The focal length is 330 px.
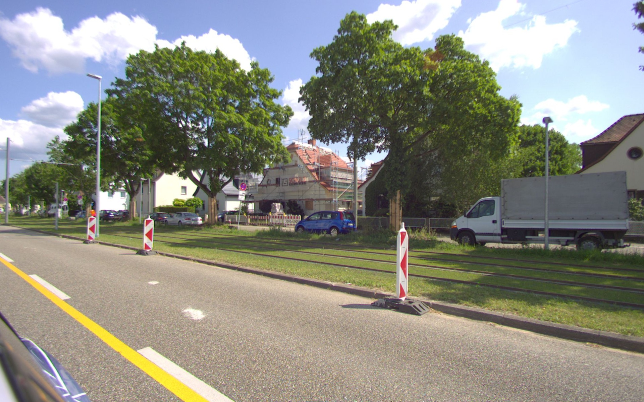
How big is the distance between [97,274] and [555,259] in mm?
12603

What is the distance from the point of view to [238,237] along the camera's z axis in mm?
20023

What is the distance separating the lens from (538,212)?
1242 centimetres

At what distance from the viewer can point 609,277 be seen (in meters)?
7.63

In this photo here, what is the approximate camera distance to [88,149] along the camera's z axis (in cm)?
3415

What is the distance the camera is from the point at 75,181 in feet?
165

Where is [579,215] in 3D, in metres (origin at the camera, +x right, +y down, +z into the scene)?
(9.11, 0.54, 11.63)

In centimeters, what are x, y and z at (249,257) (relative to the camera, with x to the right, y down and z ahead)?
(-221, 183, 1090)

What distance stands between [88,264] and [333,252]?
7593 mm

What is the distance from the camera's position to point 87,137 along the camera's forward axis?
37.5 meters

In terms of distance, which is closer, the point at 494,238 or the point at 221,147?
the point at 494,238

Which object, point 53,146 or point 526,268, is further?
point 53,146

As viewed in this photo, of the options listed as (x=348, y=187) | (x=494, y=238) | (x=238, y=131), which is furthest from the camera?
(x=348, y=187)

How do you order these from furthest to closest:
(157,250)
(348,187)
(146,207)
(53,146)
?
(146,207), (53,146), (348,187), (157,250)

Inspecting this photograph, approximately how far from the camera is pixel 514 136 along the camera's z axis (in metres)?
14.1

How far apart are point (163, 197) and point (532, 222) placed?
60.8 metres

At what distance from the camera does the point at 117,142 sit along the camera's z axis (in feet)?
125

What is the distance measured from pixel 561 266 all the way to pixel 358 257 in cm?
563

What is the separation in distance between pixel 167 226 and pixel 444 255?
24037mm

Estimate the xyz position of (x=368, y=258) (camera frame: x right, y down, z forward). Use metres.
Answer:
(1.65, 1.83, 10.80)

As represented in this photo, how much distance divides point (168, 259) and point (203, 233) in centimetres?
1334

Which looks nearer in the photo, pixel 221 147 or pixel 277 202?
pixel 221 147

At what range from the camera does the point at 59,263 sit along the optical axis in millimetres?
9197
